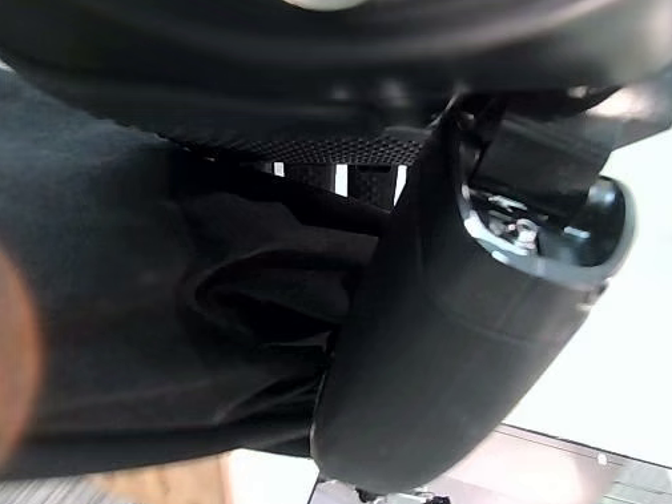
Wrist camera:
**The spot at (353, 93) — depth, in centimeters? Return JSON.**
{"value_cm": 5.2}

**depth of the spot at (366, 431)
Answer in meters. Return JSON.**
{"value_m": 0.076}

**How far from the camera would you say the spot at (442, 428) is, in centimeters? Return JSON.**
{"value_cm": 7.0}

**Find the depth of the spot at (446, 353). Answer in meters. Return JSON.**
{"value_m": 0.062}

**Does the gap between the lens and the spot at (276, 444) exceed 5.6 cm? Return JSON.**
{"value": true}

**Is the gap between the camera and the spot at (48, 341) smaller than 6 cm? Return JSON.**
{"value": false}

